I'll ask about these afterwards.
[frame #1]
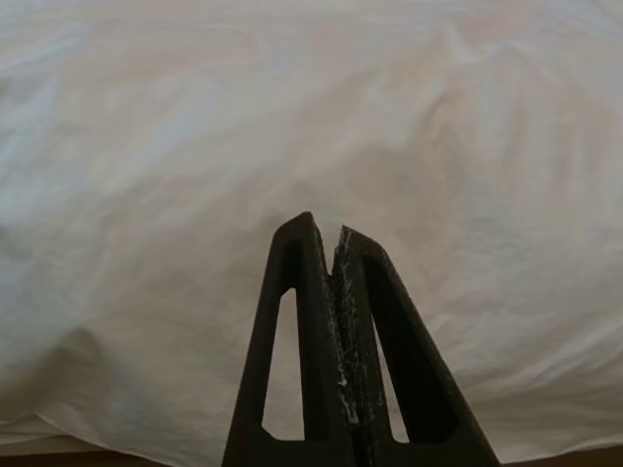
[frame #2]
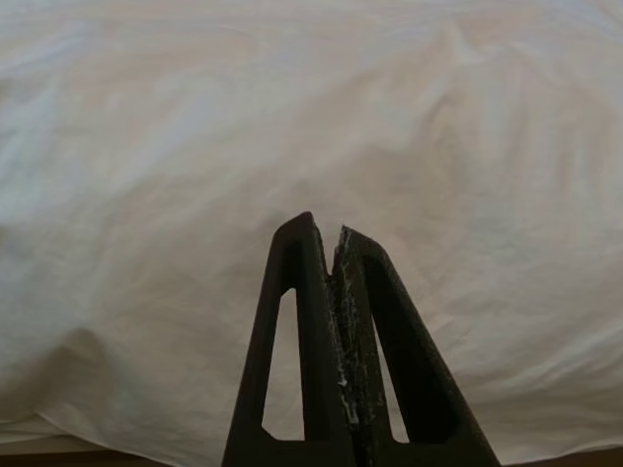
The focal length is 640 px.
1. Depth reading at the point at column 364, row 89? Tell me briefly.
Its depth is about 40.3 centimetres.
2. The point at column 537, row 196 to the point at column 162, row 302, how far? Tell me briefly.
I get 23.4 centimetres.
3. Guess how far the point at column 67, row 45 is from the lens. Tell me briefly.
It's about 40.9 centimetres away.
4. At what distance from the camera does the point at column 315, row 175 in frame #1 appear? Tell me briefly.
About 37.3 centimetres from the camera.
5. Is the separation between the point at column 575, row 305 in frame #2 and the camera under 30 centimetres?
no
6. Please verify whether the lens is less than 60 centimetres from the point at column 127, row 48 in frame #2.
yes
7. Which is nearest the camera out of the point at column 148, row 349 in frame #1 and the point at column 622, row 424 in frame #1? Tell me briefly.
That would be the point at column 148, row 349 in frame #1.
